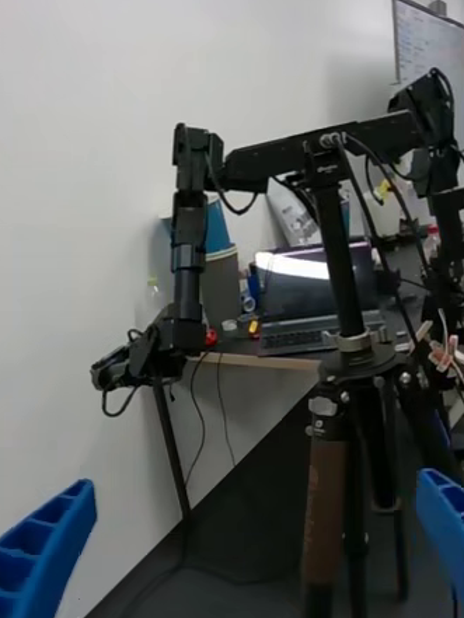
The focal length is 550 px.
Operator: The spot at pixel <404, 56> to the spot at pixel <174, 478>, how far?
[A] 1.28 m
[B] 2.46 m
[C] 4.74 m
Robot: [B] 2.46 m
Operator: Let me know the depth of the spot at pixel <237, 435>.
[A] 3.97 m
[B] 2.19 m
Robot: [B] 2.19 m
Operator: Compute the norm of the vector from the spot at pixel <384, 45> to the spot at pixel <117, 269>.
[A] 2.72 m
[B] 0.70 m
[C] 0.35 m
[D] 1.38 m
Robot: [A] 2.72 m
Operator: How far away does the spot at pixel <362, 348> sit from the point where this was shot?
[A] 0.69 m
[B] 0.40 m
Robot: [A] 0.69 m
